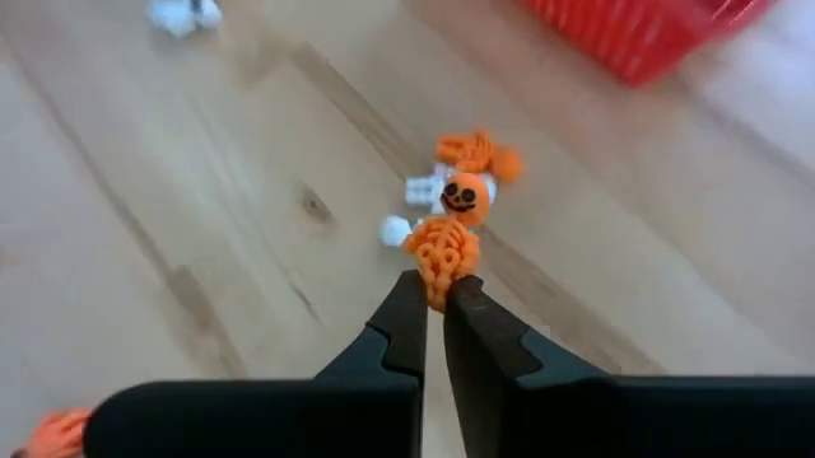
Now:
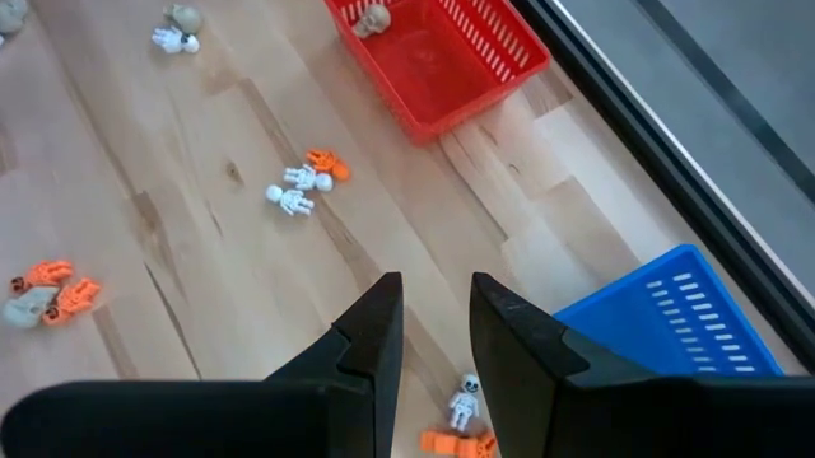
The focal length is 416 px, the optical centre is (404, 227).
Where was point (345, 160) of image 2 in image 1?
[508, 144]
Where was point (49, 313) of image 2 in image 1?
out of view
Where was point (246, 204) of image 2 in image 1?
[348, 256]
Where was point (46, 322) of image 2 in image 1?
out of view
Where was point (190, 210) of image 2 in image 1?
[258, 285]
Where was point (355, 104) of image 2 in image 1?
[496, 41]
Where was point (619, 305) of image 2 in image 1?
out of view
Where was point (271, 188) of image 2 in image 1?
[389, 224]
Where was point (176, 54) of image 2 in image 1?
[190, 34]
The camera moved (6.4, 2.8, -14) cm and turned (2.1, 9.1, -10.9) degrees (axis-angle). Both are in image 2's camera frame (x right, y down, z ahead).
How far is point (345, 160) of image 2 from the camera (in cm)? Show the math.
In image 1: (508, 144)
Lens distortion: small
With the camera's turn undone = (508, 144) rotated by (-2.1, -9.1, 10.9) degrees = (452, 176)
Shift in x = 452 − 345 = 107 px
Pixels from centre = 452 − 404 = 48 px
Depth = (focal length × move right − pixels from centre × move ahead) ÷ shift = (416 × 6.4 − 48 × (-14)) ÷ 107 = (2662.4 − (-672)) ÷ 107 = 3334.4 ÷ 107 = 31.2 cm
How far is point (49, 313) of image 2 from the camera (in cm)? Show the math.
In image 1: out of view, so can't triangulate
Depth by eye ≈ 26.9 cm
